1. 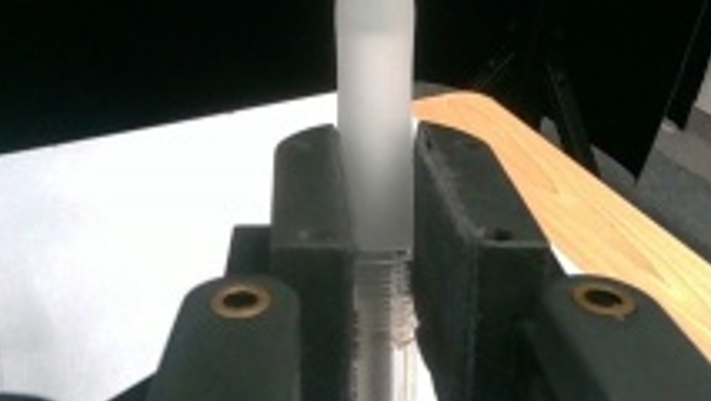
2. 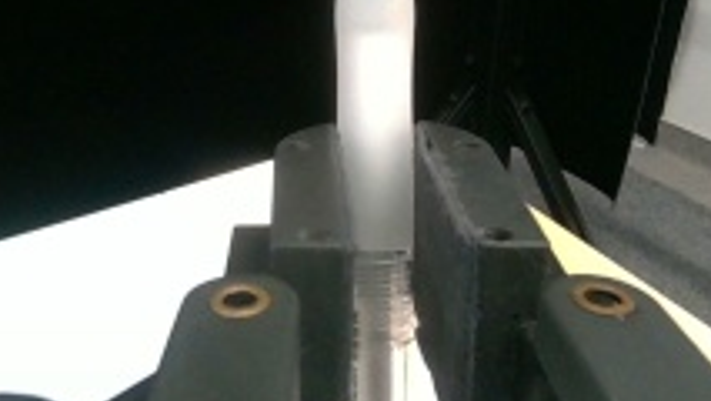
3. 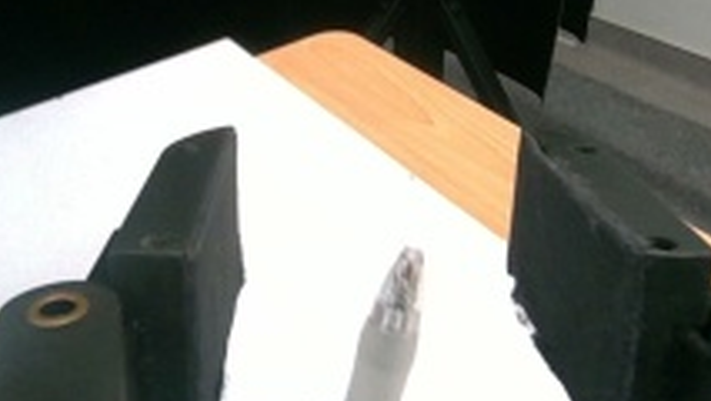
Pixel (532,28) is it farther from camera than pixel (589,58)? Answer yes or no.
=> No
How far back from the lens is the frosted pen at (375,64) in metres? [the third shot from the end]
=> 0.090 metres
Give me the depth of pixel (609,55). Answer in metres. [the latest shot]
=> 1.783 metres
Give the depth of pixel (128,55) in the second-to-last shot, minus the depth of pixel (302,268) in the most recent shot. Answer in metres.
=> 0.589 metres
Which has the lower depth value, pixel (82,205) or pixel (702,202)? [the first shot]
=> Pixel (82,205)
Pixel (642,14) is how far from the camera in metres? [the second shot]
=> 1.089 metres
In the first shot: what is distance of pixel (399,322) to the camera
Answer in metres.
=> 0.094 metres
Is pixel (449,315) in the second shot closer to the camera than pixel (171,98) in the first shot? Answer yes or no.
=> Yes
